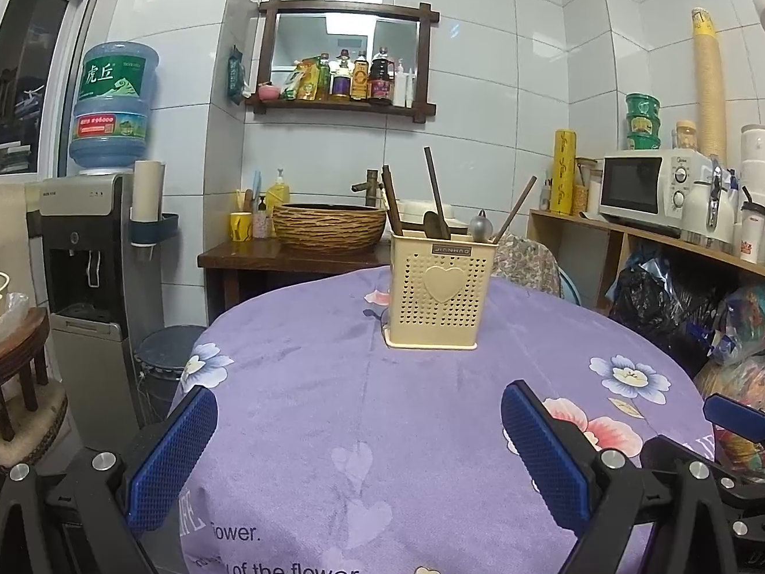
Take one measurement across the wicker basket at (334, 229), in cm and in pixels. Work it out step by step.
Actual span ≈ 14.2 cm
Opposite edges: (327, 251), (329, 205)
Apparent span = √((329 − 327)² + (251 − 205)²) = 46 px
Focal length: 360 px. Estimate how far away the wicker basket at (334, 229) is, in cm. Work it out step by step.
Depth = focal length × actual span / apparent span = 360 × 14.2 / 46 = 111.1 cm
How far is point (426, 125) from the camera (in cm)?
137.2
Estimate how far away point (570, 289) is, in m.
1.21
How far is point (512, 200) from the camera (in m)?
1.47
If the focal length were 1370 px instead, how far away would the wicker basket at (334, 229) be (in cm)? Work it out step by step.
Depth = focal length × actual span / apparent span = 1370 × 14.2 / 46 = 422.9 cm
